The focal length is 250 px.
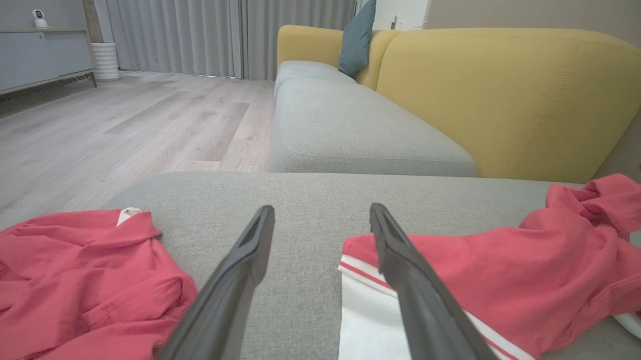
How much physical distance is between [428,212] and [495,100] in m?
0.556

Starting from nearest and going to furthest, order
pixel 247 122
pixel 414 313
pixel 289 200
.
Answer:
1. pixel 414 313
2. pixel 289 200
3. pixel 247 122

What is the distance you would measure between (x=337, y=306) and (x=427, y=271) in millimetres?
157

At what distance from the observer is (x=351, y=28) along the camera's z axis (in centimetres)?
178.7

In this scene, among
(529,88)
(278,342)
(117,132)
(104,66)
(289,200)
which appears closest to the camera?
(278,342)

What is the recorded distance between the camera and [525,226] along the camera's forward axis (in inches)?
10.09

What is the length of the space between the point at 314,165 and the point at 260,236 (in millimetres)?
506

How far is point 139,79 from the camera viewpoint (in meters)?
2.715

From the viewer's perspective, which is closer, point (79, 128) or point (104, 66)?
point (79, 128)

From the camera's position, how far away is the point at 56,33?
5.772 ft

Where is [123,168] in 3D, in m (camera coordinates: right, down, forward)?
(-0.895, -0.104, 1.086)

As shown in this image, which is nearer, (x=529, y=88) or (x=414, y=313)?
(x=414, y=313)

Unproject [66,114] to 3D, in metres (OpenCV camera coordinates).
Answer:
(-1.722, -0.519, 1.574)

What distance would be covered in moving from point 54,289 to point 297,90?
3.614 ft

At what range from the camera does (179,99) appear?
2145 millimetres

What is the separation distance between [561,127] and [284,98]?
0.924 m

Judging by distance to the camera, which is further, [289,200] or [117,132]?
[117,132]

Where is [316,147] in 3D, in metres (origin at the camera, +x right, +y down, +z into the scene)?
(-0.011, -0.108, 0.604)

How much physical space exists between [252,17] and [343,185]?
11.767ft

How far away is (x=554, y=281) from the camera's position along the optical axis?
0.632 ft

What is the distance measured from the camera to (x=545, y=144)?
0.583 metres

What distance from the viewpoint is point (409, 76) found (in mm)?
1143

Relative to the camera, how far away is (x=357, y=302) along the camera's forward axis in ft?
0.664
